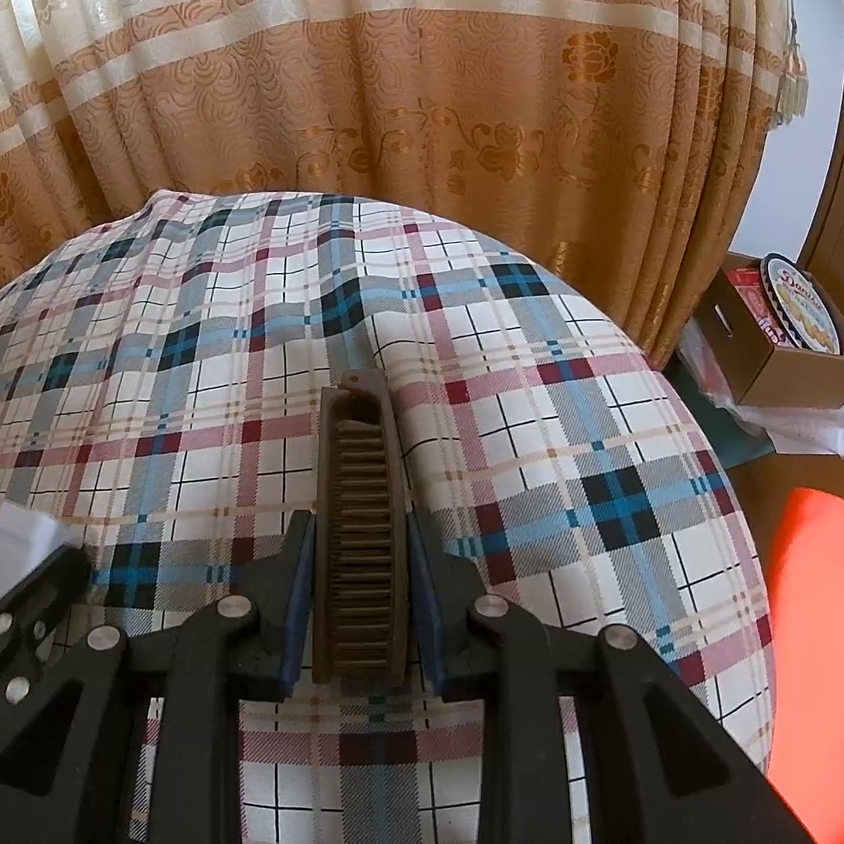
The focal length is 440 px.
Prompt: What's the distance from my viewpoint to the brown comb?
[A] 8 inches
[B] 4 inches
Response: [B]

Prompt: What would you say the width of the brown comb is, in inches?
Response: 1 inch

